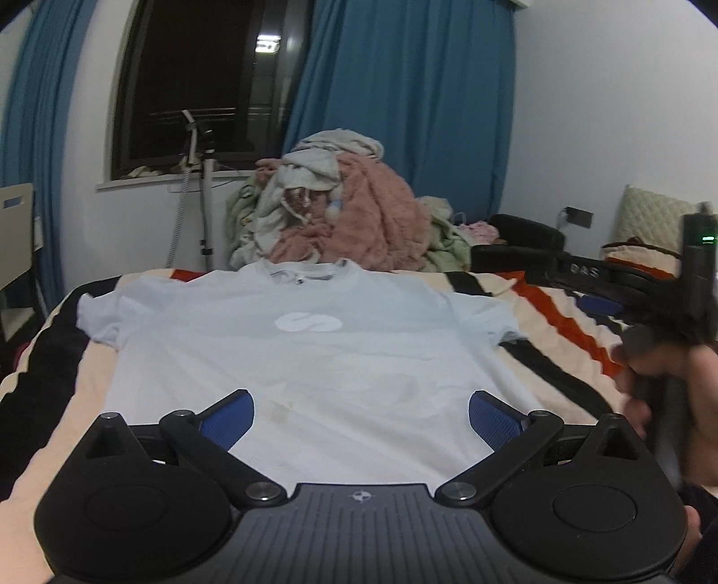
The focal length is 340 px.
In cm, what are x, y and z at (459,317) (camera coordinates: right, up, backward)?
(18.2, -0.9, -61.9)

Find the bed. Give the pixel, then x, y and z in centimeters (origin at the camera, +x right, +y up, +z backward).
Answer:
(552, 309), at (45.9, 0.8, -72.3)

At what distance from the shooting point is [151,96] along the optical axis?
1.248 m

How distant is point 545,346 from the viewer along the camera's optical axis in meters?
0.581

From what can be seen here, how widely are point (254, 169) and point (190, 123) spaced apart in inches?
21.16

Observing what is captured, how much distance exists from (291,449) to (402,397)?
0.145 m

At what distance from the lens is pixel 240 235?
1.393 m

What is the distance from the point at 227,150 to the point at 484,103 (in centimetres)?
161.4

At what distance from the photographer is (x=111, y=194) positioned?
50.70 inches

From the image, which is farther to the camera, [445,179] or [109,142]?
[445,179]

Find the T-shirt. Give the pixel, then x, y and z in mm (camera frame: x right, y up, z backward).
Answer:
(287, 351), at (-99, -50, -433)

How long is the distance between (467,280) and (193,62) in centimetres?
180.8

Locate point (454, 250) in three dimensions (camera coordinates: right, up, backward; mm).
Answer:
(416, 281, -1468)

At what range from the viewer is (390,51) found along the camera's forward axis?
146.3cm

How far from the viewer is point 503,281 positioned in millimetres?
838

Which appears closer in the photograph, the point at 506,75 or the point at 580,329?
the point at 580,329

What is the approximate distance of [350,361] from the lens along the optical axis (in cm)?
42.2

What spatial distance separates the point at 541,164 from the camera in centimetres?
171.4

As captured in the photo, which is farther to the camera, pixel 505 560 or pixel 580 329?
pixel 580 329
